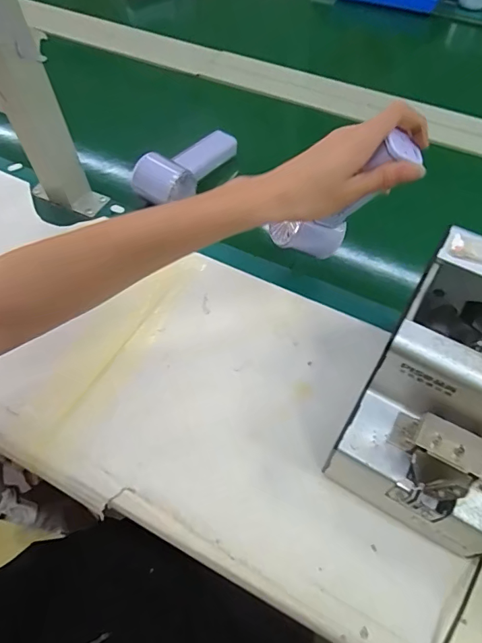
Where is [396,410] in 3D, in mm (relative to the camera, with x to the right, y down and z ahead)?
(113, 65, 317)

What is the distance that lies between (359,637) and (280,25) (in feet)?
3.80

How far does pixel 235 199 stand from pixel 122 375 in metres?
0.20

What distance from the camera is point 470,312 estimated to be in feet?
1.12

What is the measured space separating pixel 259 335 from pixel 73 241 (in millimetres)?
199

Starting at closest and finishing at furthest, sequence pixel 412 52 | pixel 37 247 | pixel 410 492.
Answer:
1. pixel 410 492
2. pixel 37 247
3. pixel 412 52

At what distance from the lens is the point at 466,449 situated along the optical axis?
0.28 m

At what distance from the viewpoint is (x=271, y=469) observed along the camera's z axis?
0.38m

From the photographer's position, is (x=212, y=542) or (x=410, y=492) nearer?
(x=410, y=492)

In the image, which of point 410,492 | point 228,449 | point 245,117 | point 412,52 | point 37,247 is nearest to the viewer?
point 410,492

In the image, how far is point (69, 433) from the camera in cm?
40.5

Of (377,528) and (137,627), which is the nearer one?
(377,528)

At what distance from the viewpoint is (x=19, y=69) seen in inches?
16.83

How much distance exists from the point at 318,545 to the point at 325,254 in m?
0.27

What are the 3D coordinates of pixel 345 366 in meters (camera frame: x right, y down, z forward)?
(0.099, 0.043, 0.416)

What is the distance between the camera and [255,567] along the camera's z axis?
34.1 centimetres

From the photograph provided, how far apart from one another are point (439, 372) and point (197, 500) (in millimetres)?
220

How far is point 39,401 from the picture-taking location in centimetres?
42.1

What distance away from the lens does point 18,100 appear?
18.18 inches

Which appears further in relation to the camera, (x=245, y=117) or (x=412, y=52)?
(x=412, y=52)

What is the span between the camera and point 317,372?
423 mm

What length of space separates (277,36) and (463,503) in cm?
110.7

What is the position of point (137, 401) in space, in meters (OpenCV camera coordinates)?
(-0.097, 0.076, 0.420)
